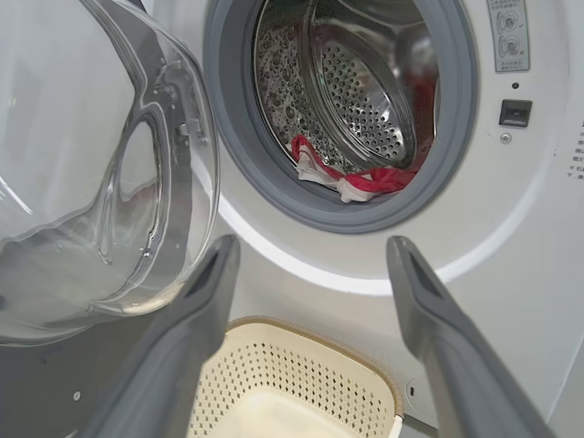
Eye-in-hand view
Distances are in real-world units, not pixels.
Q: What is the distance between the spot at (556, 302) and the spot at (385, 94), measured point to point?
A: 51.1 cm or so.
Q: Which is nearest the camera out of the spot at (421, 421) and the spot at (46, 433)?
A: The spot at (46, 433), by the look of it.
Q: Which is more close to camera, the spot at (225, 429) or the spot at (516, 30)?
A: It's the spot at (516, 30).
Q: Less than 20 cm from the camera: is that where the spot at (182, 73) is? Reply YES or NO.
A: NO
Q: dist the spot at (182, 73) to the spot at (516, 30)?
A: roughly 27.0 cm
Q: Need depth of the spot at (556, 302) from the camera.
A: 33.1 cm.
